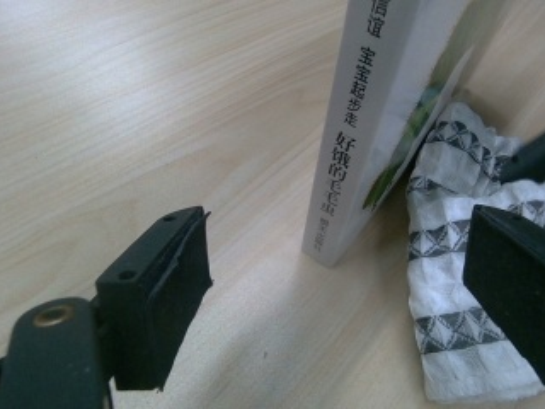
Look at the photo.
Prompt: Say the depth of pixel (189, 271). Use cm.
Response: about 8.9 centimetres

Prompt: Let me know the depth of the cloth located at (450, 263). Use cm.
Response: about 13.3 centimetres

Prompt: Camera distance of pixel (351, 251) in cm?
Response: about 16.8 centimetres

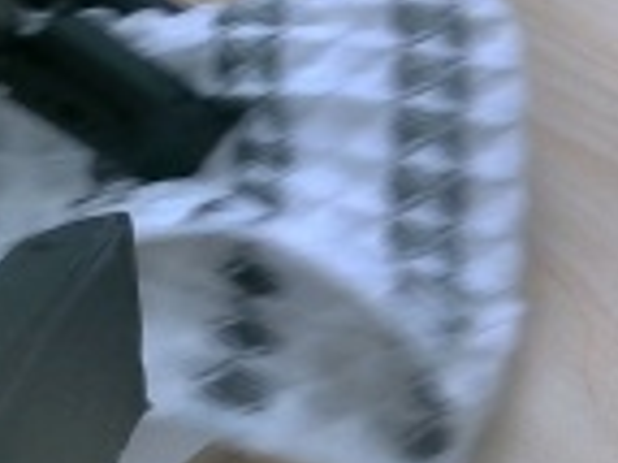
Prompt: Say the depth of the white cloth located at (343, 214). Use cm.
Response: about 17.2 centimetres

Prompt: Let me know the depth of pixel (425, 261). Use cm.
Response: about 16.7 centimetres

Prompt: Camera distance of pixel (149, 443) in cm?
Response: about 17.3 centimetres

